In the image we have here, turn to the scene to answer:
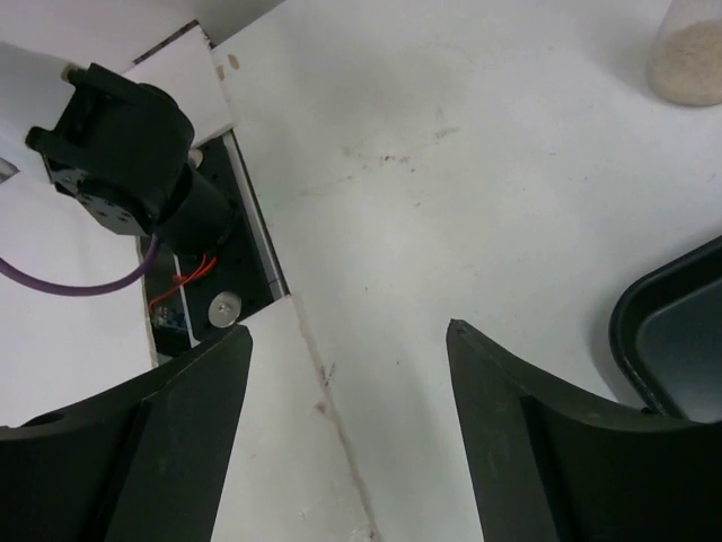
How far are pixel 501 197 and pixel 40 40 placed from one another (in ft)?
1.740

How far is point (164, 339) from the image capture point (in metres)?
0.366

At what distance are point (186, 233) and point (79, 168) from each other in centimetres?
10.2

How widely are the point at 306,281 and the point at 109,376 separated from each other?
0.188m

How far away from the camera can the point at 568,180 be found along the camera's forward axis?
29.6 centimetres

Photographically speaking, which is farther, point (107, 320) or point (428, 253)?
point (107, 320)

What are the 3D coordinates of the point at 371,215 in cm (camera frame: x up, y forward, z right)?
(4.6, 34.1, 0.7)

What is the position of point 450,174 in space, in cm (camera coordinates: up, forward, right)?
(7.5, 33.1, 6.5)

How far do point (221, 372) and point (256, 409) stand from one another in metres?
0.203

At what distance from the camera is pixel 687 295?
0.243m

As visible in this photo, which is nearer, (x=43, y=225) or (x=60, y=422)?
(x=60, y=422)

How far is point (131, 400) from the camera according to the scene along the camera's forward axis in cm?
8.3

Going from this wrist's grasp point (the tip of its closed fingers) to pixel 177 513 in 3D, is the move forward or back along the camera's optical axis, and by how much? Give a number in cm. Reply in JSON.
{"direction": "back", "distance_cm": 5.7}

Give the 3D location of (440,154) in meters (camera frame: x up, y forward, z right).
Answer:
(0.093, 0.341, 0.060)

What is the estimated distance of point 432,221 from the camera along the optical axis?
32.0 centimetres

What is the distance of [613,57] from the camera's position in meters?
0.320

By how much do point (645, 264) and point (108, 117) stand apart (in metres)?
0.327

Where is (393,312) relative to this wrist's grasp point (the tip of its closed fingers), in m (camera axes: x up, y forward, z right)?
(-0.006, 0.155, 0.026)

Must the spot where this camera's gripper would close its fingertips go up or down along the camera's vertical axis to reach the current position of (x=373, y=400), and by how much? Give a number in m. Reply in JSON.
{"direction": "down", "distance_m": 0.061}

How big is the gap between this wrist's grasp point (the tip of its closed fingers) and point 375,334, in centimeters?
15.5

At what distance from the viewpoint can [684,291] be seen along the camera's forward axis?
0.794 ft

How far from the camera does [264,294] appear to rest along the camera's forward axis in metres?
0.340

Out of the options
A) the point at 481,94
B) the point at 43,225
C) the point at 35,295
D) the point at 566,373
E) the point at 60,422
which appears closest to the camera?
the point at 60,422

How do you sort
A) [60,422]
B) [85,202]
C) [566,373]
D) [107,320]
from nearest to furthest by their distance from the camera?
[60,422] < [566,373] < [85,202] < [107,320]

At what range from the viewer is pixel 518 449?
3.23 inches

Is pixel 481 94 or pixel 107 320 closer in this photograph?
pixel 481 94

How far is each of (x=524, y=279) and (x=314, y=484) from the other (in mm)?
184
